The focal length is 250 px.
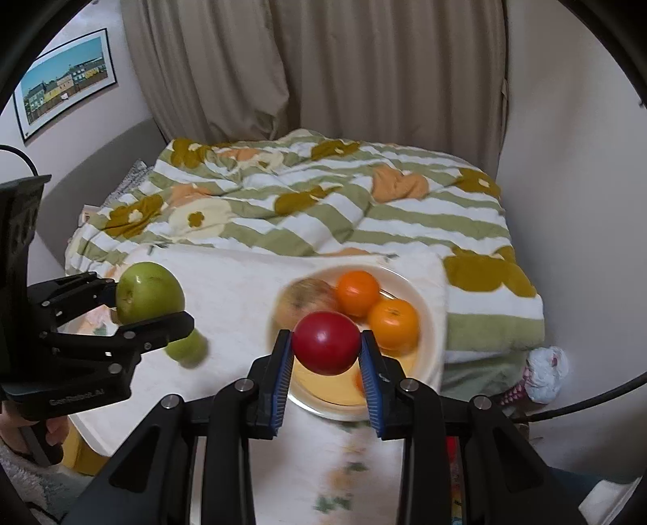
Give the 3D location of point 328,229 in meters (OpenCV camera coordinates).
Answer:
(0.013, -0.125, 0.654)

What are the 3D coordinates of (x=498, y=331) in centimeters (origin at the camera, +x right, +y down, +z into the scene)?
(33.6, 10.8, 38.4)

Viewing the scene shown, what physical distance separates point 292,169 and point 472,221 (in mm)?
750

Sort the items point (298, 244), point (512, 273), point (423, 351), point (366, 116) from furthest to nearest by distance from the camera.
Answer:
point (366, 116)
point (298, 244)
point (512, 273)
point (423, 351)

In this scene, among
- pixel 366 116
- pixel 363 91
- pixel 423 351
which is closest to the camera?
pixel 423 351

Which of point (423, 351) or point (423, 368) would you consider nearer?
point (423, 368)

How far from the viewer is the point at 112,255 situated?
2.535ft

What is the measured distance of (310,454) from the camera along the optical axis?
0.211 m

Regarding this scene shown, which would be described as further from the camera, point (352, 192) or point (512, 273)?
point (352, 192)

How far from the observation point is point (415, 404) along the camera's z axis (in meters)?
0.068

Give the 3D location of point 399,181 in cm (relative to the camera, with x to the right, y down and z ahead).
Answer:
(26.3, -32.9, 79.6)

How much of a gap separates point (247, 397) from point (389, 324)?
0.653ft

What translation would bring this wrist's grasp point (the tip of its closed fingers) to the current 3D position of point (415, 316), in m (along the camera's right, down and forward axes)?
(0.097, 0.007, 0.122)

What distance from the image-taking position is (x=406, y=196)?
0.786m

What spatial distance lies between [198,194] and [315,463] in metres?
1.017

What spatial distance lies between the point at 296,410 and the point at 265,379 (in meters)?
0.197

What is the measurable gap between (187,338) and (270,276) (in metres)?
0.158

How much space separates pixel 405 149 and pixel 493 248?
0.728m

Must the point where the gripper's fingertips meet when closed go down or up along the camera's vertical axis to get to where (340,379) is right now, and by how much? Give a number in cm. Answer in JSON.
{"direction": "down", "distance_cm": 7.9}

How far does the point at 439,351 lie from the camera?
0.237m

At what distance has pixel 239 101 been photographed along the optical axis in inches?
42.51

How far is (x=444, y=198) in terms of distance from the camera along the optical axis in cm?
75.0

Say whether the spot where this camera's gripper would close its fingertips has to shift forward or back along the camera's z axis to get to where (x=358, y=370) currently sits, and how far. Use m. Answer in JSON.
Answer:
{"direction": "forward", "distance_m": 0.134}

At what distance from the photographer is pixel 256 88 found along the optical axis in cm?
98.8

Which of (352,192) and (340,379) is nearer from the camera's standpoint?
(340,379)

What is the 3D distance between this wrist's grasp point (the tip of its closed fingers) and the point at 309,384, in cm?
15.6

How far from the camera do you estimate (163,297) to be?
0.133 metres
